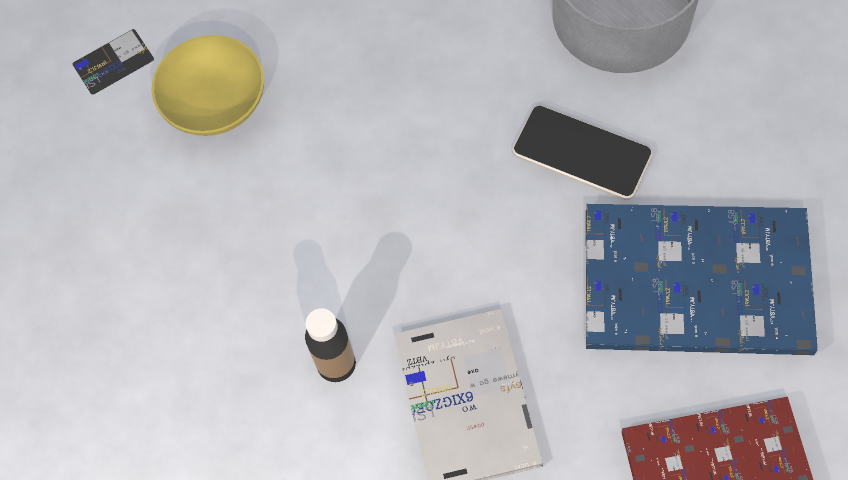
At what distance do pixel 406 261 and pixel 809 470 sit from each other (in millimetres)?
473

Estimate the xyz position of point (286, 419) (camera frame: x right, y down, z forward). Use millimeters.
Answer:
(-145, 189, 1358)

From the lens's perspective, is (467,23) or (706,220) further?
(467,23)

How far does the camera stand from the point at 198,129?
1.492 m

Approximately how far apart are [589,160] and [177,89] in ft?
1.604

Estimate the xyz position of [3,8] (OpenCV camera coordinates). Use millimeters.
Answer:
(-518, -285, 1592)

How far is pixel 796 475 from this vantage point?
1.288 m

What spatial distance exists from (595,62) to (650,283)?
282 millimetres

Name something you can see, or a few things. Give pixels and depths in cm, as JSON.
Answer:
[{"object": "card", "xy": [113, 61], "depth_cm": 155.0}, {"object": "phone", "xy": [582, 152], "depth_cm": 145.6}]

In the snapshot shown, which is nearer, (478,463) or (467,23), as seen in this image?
(478,463)

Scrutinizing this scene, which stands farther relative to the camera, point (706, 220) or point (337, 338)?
point (706, 220)

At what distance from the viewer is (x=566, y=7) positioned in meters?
1.445

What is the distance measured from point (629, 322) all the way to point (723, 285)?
0.109 meters

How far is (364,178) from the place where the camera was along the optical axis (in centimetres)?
146.8

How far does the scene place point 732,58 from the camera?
150.3 cm

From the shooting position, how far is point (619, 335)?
1357 mm

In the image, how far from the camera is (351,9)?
1.561m

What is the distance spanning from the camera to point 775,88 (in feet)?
4.868
